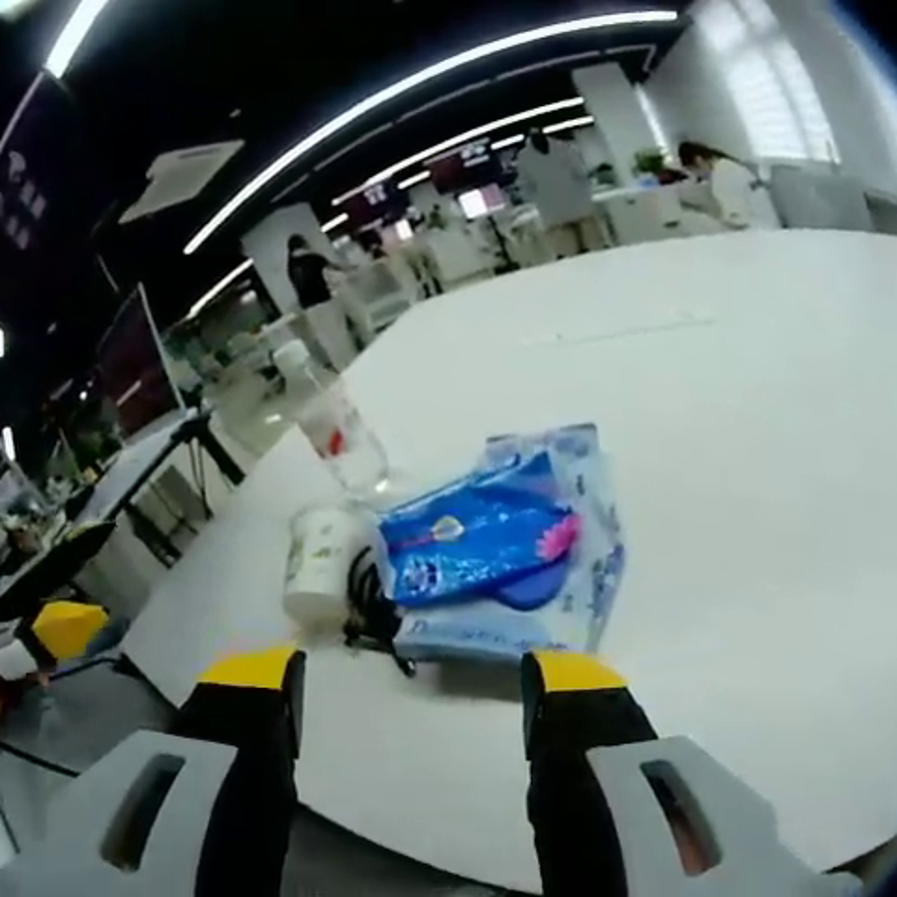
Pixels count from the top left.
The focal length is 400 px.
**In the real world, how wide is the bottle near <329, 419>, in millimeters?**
54 mm

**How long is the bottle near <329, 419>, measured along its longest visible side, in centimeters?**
17.7 cm

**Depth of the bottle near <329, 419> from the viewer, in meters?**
0.368 m

